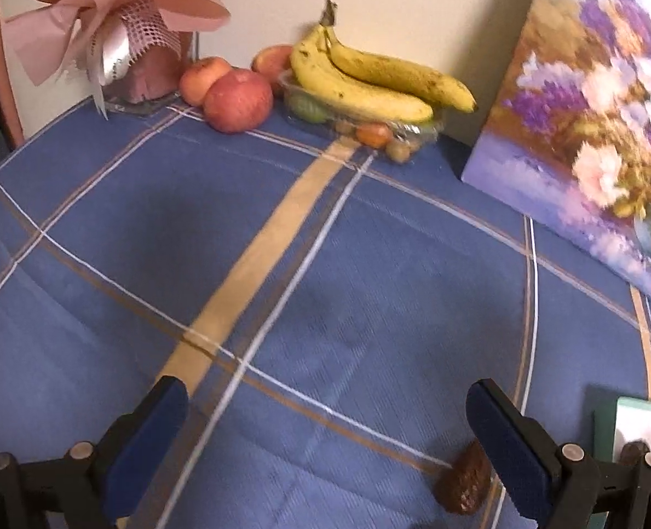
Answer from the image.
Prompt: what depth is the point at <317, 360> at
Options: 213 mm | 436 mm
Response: 213 mm

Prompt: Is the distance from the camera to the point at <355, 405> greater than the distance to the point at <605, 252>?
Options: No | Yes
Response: No

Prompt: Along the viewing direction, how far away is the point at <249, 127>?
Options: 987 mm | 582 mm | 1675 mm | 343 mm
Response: 343 mm

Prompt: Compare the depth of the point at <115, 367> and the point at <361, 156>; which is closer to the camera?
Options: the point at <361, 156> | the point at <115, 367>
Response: the point at <115, 367>

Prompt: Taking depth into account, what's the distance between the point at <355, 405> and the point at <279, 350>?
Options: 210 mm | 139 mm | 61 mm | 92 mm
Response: 61 mm

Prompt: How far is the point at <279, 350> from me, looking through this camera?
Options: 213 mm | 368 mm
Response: 213 mm

